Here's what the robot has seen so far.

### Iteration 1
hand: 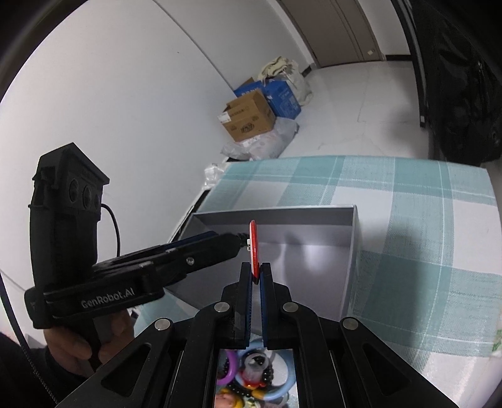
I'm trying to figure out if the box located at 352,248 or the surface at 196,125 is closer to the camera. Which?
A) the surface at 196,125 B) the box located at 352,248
B
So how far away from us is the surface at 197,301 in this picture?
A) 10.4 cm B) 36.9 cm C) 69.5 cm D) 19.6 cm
D

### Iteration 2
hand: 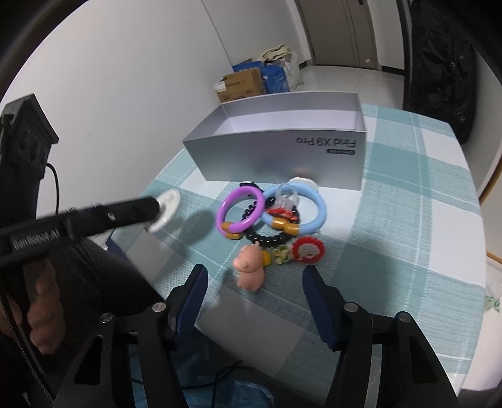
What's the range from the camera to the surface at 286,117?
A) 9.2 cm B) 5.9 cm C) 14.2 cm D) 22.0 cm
D
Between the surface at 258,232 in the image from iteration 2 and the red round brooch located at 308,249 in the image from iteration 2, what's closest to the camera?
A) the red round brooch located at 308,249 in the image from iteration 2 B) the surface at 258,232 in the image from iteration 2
A
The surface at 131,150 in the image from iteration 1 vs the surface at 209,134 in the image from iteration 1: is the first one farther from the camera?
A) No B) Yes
A

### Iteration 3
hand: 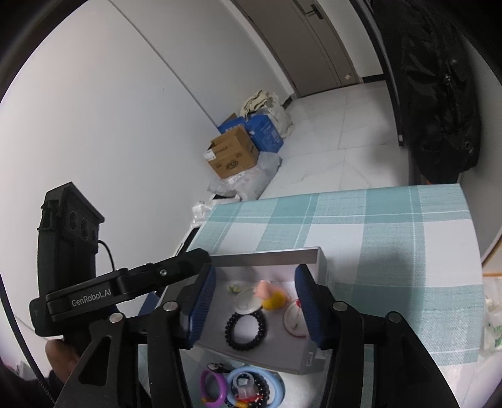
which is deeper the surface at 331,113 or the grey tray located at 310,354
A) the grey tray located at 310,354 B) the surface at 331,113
B
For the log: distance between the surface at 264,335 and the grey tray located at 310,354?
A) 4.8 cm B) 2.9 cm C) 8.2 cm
C
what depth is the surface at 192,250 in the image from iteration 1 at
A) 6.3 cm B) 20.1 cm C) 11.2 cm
C
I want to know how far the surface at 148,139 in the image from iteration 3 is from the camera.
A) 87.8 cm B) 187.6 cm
A
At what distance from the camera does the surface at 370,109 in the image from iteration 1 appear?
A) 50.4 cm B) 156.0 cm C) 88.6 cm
C
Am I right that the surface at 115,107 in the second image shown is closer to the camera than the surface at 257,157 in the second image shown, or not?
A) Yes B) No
B
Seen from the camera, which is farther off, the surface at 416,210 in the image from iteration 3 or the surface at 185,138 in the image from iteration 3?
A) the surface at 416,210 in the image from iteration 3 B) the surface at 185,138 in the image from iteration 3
B
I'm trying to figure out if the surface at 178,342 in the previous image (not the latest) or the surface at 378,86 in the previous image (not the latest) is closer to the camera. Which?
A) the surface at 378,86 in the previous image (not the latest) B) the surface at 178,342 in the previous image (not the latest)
B
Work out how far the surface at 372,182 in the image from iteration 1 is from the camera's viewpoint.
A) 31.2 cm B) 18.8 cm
B
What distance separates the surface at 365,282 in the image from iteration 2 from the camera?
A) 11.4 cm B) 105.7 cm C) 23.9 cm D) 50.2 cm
A
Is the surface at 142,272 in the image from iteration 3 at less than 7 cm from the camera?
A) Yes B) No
B
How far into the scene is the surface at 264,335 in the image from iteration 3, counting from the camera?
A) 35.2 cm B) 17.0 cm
B
